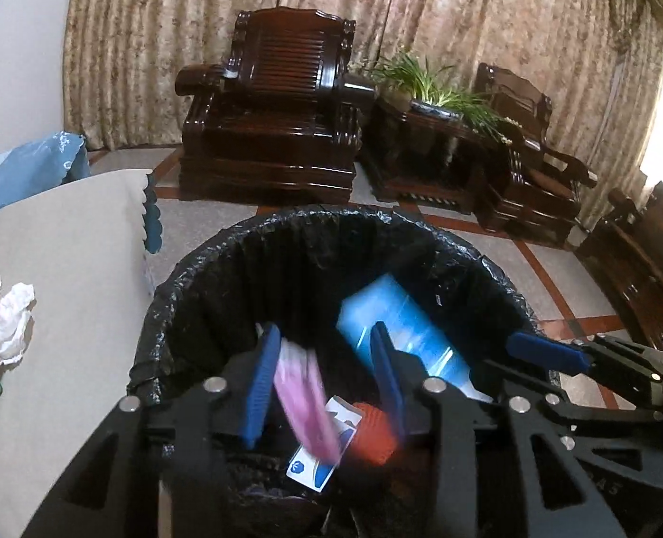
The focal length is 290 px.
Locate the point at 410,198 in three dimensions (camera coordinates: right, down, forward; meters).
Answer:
(0.458, -0.405, 1.609)

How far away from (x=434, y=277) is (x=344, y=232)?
110mm

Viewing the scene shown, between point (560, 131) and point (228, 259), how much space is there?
2.799 meters

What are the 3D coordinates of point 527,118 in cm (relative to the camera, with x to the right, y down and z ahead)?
(147.5, -110.4, 159.8)

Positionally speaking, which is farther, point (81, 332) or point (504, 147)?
point (504, 147)

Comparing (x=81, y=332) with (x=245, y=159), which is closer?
(x=81, y=332)

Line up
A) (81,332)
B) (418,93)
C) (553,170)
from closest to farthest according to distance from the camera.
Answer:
(81,332) → (418,93) → (553,170)

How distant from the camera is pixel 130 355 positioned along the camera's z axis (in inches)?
6.93

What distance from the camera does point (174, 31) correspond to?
1.256m

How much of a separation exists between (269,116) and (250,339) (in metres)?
1.312

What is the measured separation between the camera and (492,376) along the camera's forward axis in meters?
0.120

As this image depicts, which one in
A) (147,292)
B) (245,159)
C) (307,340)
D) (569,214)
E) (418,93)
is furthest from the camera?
(569,214)

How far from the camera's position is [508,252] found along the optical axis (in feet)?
4.551

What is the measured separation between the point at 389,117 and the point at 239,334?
1.473 m

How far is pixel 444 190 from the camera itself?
5.018 feet

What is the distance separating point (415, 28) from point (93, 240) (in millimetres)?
2028

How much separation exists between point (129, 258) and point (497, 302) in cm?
38.9

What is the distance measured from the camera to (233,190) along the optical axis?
1362 millimetres

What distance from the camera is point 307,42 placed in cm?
132.0

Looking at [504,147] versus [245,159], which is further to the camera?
[504,147]

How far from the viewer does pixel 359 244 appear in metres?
0.316

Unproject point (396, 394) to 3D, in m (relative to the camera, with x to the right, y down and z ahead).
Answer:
(0.019, 0.036, 0.076)

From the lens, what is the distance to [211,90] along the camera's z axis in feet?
3.387
